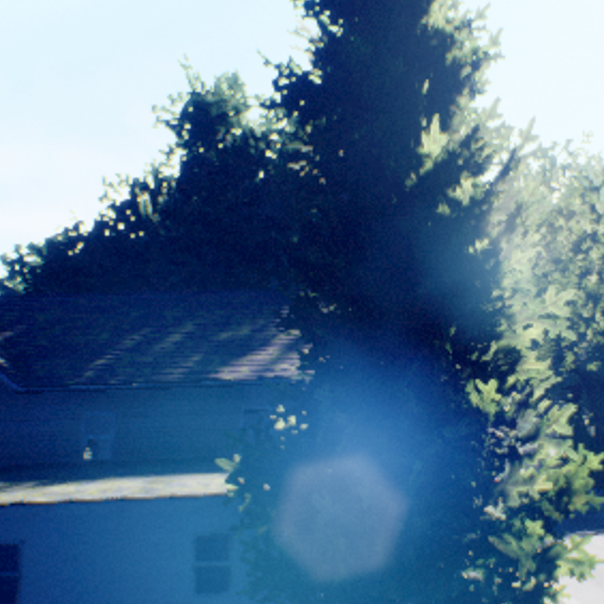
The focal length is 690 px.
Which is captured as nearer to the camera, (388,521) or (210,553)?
(388,521)

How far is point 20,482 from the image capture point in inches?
815

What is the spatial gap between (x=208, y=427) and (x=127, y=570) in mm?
6273

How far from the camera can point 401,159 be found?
12389 mm

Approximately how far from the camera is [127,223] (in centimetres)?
4222

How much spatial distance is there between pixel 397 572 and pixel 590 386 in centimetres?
5275

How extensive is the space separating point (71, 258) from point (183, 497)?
25.4 metres

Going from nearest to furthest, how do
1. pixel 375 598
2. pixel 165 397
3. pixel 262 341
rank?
pixel 375 598, pixel 165 397, pixel 262 341

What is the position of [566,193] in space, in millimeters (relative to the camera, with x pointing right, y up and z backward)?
(21655, 8964, -53450)

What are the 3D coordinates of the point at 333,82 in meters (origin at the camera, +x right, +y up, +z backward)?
(0.76, 4.51, -14.63)

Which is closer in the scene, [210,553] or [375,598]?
[375,598]

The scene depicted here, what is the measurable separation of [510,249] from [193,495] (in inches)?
389

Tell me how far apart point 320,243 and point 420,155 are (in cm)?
264

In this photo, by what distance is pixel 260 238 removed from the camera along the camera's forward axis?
34298 millimetres

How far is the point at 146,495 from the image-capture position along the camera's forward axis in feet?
58.6

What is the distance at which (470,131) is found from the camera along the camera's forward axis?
42.0 ft

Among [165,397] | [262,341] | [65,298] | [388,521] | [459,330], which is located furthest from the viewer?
[65,298]

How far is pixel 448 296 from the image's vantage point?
41.3 feet

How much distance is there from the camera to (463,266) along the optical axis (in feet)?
39.4

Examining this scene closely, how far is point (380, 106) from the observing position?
12718 millimetres

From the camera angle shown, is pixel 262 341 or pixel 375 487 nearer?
pixel 375 487

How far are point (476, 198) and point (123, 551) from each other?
1214 centimetres

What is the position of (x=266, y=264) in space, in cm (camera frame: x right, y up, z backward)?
(-143, 181, -3519)
